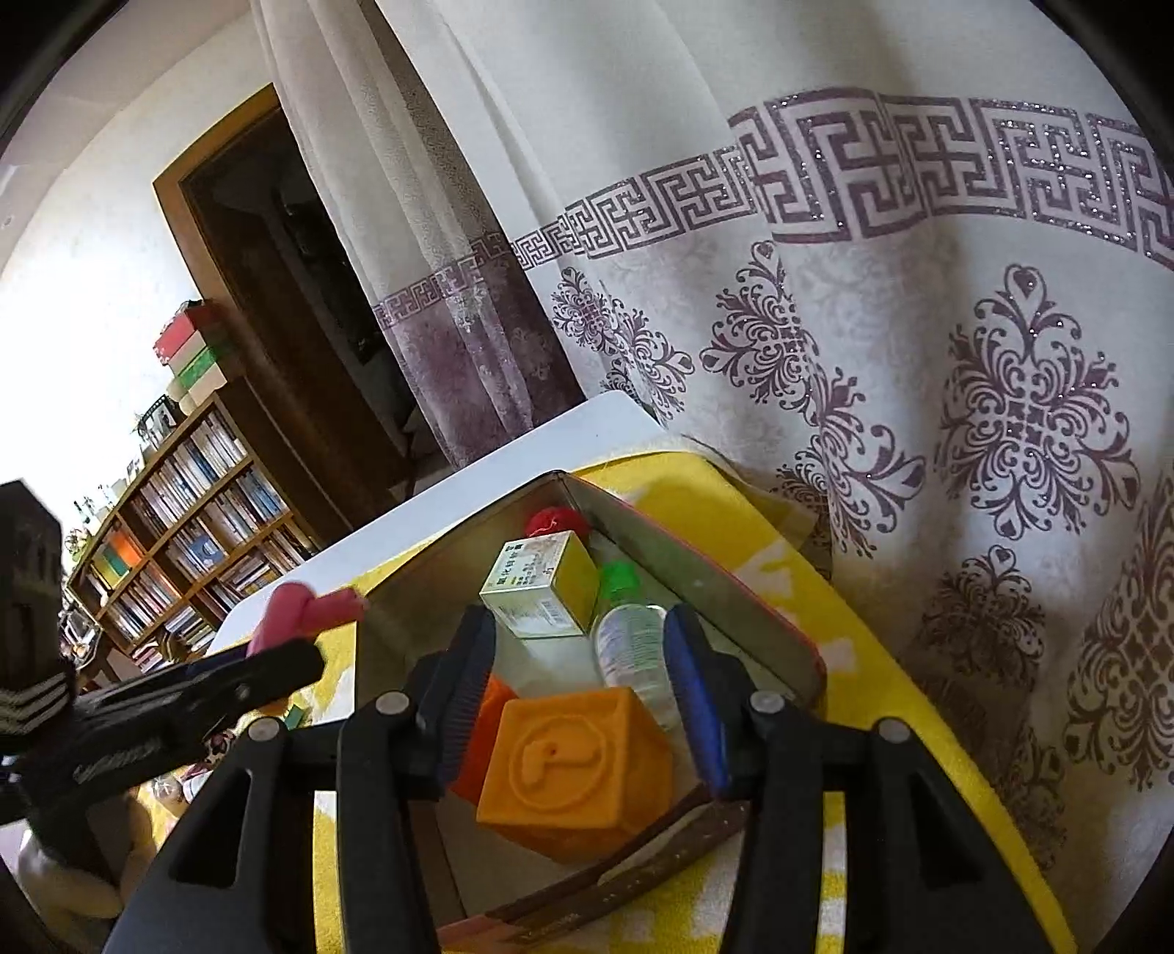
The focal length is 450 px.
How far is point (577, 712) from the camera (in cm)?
14.7
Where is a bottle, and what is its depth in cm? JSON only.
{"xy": [629, 627], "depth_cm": 20.5}
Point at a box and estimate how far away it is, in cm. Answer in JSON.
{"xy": [540, 588], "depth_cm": 23.4}
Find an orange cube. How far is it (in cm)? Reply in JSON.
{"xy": [580, 766], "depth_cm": 12.9}
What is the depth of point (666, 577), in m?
0.238
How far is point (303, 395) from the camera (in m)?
1.516
